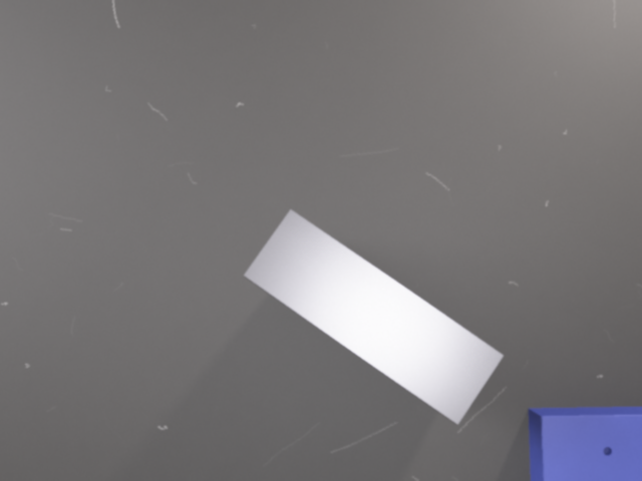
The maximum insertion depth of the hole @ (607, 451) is 0.6 cm.
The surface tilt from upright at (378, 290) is 90°.
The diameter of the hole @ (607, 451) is 0.5 cm.
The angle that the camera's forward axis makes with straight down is 8°.
